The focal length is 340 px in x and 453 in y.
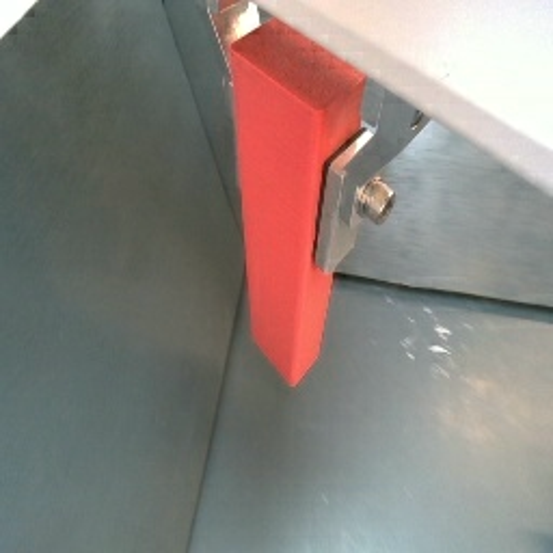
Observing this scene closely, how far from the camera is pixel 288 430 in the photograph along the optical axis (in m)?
0.257

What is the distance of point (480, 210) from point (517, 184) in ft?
0.105

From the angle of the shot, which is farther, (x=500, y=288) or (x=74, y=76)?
(x=500, y=288)

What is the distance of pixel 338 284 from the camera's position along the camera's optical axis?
0.317m

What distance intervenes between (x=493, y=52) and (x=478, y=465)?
25.2cm

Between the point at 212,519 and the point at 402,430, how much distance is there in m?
0.147

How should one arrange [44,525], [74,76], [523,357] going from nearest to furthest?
1. [44,525]
2. [74,76]
3. [523,357]

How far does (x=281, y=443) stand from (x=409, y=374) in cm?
11.2

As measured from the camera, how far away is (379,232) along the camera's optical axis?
30.2cm

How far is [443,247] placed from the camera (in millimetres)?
295

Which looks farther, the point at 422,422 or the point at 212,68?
the point at 212,68

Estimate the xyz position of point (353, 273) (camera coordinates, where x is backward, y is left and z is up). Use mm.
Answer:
(-308, -76, 4)

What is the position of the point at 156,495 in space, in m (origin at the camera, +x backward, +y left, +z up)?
(-0.209, 0.071, -0.101)

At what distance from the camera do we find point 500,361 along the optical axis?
0.279 meters

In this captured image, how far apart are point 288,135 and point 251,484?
19.6cm

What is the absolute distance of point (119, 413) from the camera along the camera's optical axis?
7.99 inches

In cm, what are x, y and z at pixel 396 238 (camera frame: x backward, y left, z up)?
(-30.0, -11.2, 2.7)

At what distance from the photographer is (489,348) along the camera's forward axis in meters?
0.284

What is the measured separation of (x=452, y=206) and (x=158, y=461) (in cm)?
27.6

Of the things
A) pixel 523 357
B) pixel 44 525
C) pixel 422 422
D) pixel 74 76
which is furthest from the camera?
pixel 523 357

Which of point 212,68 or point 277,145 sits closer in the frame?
point 277,145

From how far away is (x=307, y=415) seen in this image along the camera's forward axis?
26.2cm

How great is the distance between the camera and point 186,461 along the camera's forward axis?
229mm
